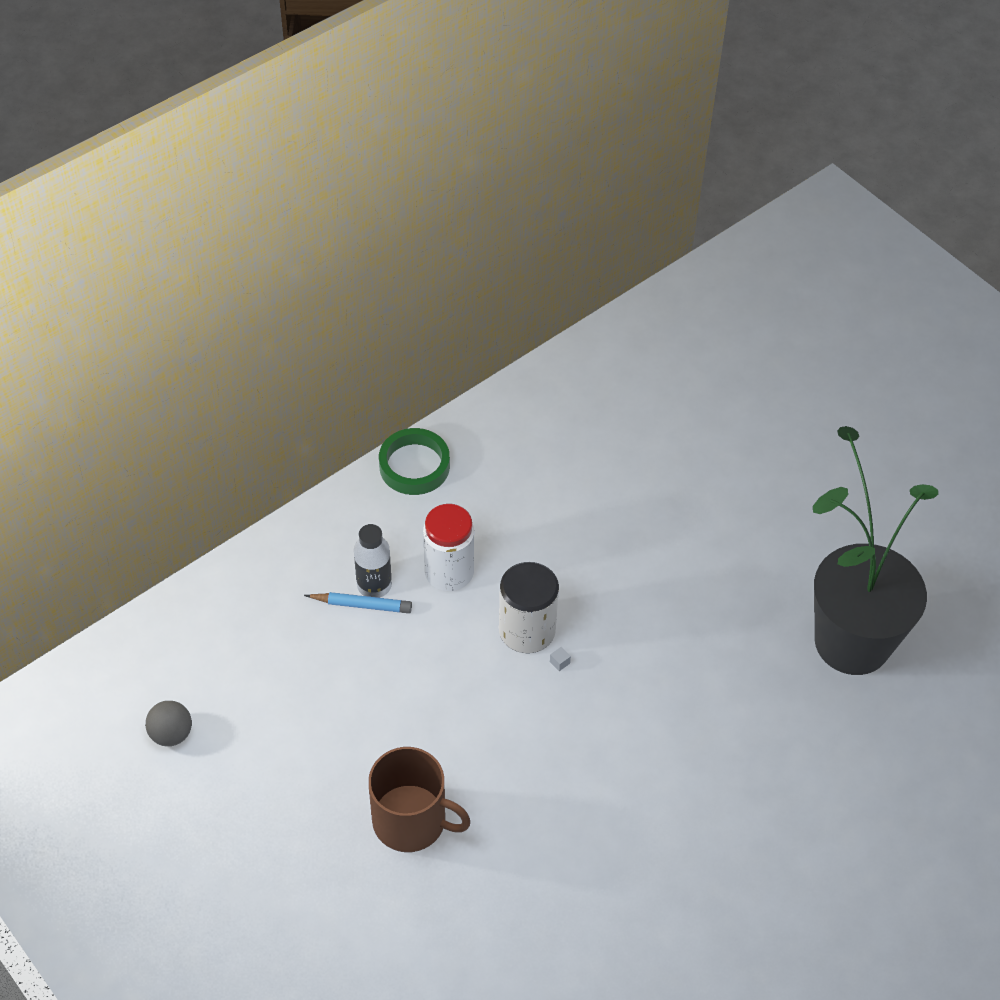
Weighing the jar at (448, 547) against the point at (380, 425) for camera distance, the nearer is the jar at (448, 547).
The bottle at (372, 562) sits 2.28 m from the camera.
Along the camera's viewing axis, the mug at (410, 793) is 2.18 m out.
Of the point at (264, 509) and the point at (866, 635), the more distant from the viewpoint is the point at (264, 509).
